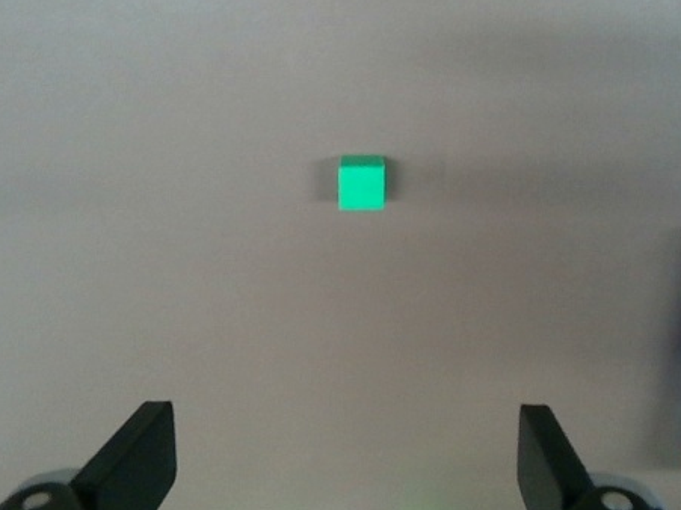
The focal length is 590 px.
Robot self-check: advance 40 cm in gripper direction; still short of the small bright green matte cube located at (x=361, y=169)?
No.
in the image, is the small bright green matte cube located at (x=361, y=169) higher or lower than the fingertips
Higher.
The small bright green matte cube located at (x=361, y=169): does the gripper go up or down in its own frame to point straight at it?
Up.
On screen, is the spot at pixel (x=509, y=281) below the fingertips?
No.
